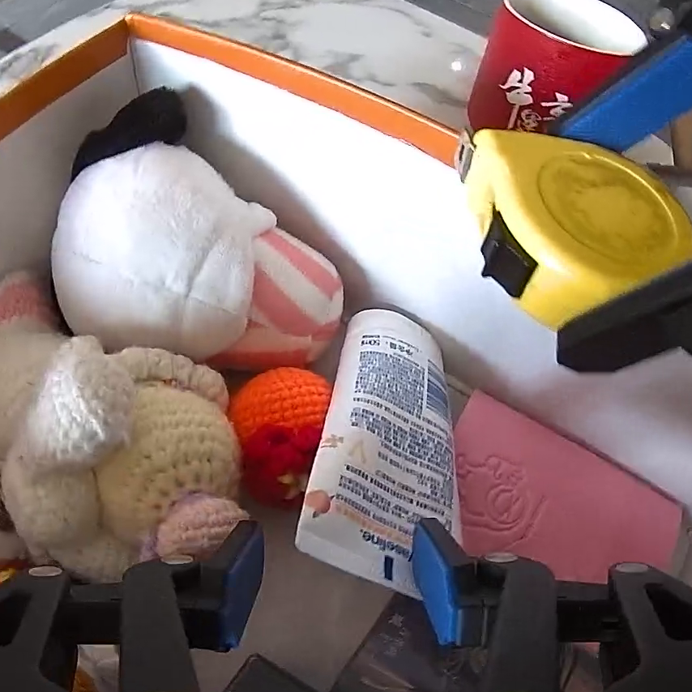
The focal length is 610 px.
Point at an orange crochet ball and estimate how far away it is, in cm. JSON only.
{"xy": [279, 400], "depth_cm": 18.4}
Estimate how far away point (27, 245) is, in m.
0.191
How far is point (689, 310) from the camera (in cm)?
8.5
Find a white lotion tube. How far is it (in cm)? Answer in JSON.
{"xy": [389, 441], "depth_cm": 16.6}
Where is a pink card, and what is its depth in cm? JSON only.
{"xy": [567, 489], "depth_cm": 20.0}
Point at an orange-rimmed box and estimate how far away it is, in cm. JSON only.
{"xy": [256, 60], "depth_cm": 15.9}
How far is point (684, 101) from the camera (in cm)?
10.2
